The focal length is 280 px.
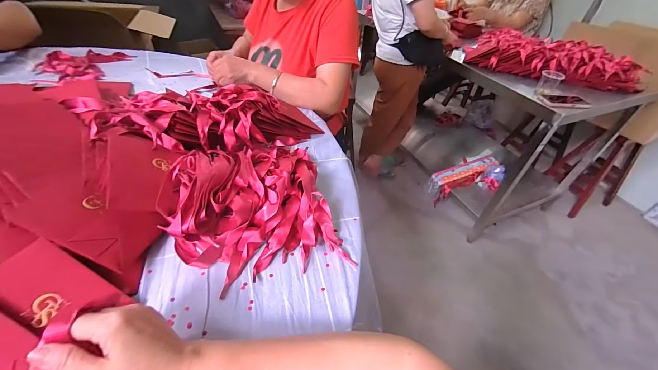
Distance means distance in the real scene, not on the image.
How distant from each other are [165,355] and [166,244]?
20.1 cm

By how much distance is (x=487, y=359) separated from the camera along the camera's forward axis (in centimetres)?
109.7

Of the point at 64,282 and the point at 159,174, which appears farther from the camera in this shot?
the point at 159,174

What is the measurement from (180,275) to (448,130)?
7.443ft

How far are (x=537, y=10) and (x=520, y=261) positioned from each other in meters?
1.58

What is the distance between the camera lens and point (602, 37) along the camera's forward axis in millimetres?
1336

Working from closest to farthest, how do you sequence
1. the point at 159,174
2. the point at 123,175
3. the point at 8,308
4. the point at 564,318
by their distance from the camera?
the point at 8,308
the point at 123,175
the point at 159,174
the point at 564,318

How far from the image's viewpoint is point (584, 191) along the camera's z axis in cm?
165.4

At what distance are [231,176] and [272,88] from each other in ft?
1.25

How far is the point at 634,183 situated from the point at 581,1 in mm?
1202

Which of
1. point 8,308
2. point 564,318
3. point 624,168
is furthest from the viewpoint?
point 624,168

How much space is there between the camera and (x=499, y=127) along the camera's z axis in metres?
2.41

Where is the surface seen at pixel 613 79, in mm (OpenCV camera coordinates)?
(1143, -424, 1109)

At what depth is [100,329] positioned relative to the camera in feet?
0.76

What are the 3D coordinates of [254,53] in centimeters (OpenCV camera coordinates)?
(-22.4, -39.7, 83.4)

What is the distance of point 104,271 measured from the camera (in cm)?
34.1

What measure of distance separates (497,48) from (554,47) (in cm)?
20.8

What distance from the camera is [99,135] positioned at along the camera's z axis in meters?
0.44

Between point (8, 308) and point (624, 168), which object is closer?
point (8, 308)

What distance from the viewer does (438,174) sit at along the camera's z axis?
60.96 inches

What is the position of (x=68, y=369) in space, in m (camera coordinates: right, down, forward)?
(-0.200, 0.141, 0.212)

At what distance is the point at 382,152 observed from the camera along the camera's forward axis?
5.677 ft

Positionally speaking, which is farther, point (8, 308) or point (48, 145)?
point (48, 145)
